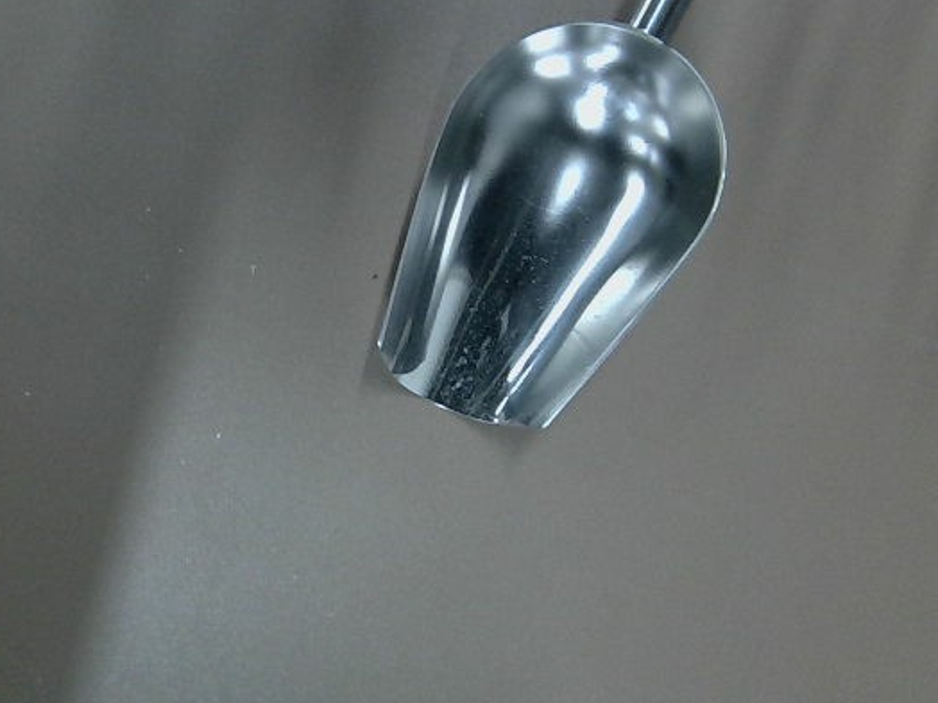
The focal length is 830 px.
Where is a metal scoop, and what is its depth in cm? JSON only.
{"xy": [571, 183], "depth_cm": 28.9}
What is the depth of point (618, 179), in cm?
28.7
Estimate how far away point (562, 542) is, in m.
0.324
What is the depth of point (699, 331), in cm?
32.5
